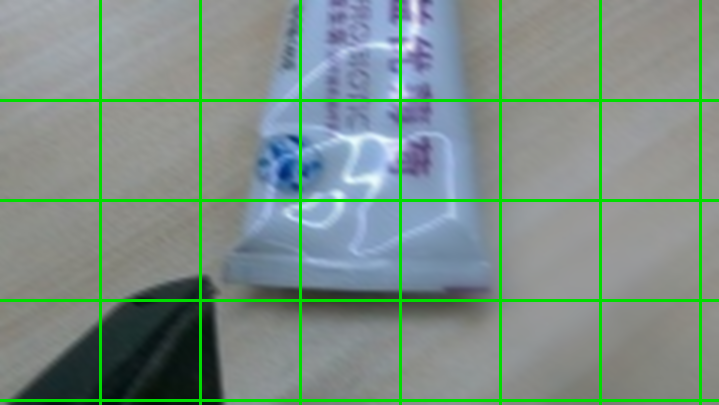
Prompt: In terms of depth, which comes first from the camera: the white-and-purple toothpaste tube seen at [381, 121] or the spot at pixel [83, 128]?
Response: white-and-purple toothpaste tube seen at [381, 121]

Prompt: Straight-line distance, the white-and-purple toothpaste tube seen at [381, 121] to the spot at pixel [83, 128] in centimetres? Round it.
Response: 7

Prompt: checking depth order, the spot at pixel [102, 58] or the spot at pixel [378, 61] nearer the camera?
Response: spot at pixel [378, 61]

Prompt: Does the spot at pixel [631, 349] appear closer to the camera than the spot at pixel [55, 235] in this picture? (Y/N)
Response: Y.

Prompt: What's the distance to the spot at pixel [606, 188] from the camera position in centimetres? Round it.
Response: 14

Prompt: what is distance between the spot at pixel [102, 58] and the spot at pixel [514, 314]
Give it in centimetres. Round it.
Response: 11

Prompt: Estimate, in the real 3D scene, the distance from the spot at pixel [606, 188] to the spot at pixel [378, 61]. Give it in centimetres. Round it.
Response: 5

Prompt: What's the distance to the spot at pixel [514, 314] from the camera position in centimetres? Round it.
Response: 12

